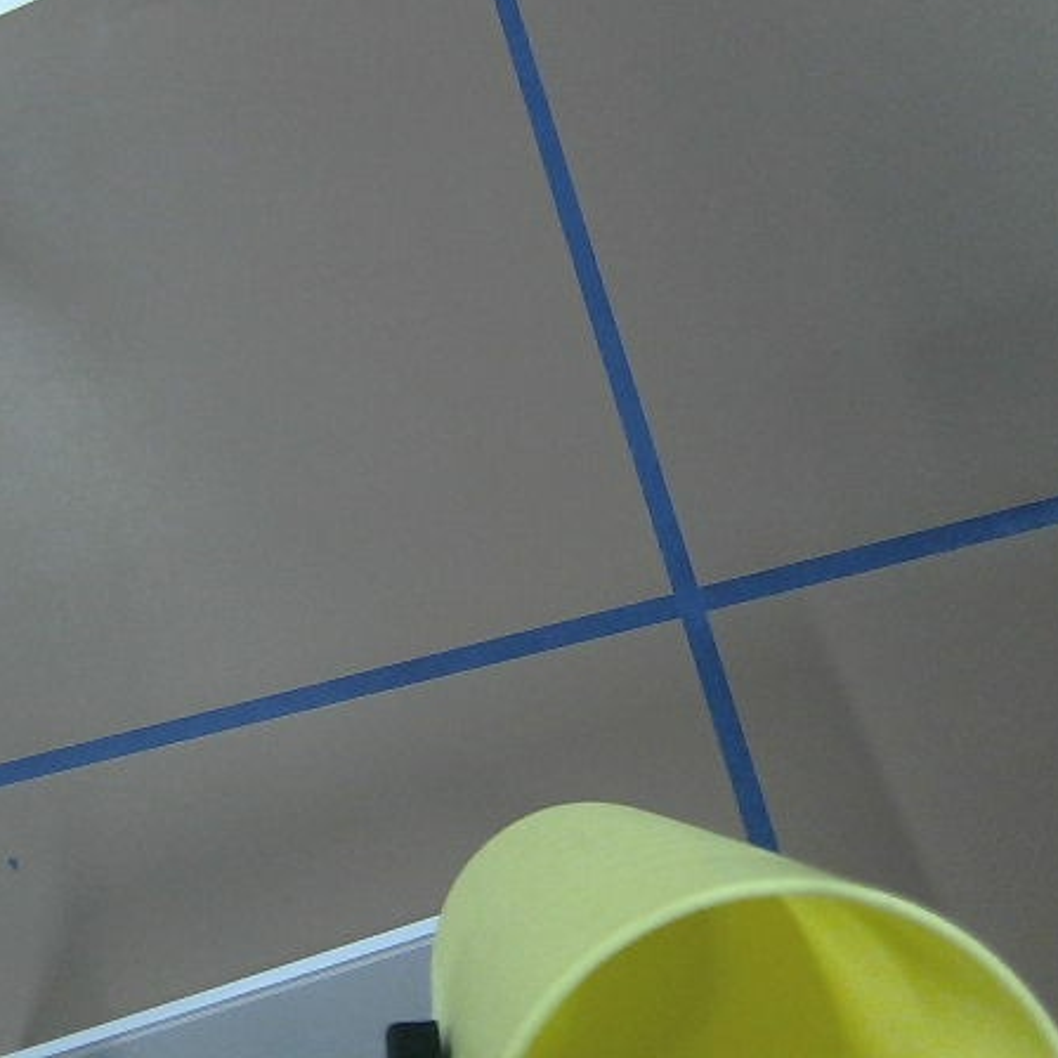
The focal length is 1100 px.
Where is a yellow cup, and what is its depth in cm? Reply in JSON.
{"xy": [605, 929], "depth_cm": 14.8}
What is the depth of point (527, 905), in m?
0.17
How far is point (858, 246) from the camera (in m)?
0.45
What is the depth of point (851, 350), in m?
0.44
